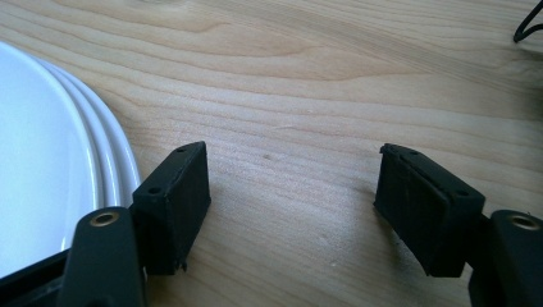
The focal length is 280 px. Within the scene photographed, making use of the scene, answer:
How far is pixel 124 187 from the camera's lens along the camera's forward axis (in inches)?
3.32

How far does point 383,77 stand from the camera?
135 millimetres

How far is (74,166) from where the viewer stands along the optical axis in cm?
8.7

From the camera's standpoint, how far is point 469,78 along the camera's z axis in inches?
5.32

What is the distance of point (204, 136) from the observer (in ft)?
0.39

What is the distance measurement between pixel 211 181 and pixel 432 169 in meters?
0.07

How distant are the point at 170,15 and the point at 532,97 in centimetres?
18.8

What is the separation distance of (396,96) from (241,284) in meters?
0.10

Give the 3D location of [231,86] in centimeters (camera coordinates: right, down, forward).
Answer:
(-1.9, -3.2, 13.1)

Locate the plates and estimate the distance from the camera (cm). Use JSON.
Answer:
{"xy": [51, 147], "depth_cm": 9.9}

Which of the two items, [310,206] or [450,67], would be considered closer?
[310,206]

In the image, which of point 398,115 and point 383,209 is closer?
point 383,209

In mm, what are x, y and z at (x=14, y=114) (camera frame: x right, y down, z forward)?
(-99, -15, 107)

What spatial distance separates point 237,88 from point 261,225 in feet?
0.21

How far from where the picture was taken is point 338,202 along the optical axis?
10.4 cm

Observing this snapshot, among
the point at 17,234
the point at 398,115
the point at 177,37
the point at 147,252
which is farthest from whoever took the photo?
the point at 177,37

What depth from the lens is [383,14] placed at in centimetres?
15.9

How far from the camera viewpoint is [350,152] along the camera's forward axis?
11.5cm
